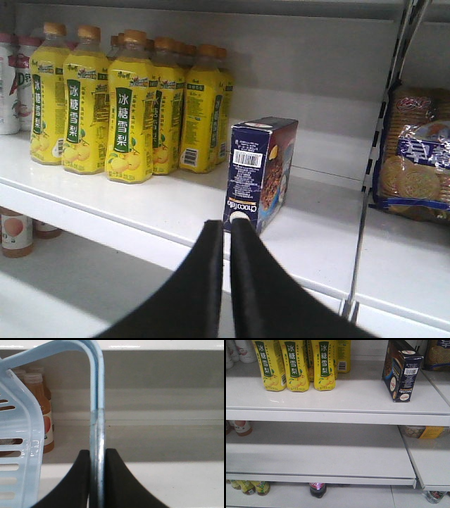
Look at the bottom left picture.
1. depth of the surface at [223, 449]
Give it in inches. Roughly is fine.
23
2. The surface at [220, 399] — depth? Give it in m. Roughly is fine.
0.64
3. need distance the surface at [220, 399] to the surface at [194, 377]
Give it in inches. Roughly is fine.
5
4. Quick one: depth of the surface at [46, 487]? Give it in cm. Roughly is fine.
42
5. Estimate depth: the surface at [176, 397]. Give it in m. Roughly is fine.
0.62
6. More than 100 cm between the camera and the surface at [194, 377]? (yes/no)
No.
